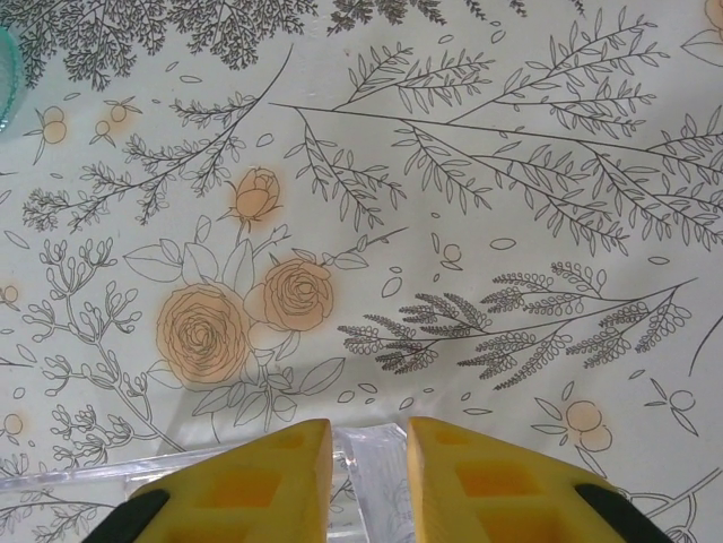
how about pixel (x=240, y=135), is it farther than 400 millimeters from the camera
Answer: No.
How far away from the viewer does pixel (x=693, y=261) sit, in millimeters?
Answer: 135 millimeters.
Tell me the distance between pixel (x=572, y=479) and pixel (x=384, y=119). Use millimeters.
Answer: Somewhere around 124 millimeters.
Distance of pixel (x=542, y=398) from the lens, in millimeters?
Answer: The depth is 145 millimeters.
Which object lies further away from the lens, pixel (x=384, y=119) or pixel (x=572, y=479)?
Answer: The more distant is pixel (x=384, y=119).
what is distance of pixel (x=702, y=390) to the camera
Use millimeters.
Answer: Looks like 136 millimeters.
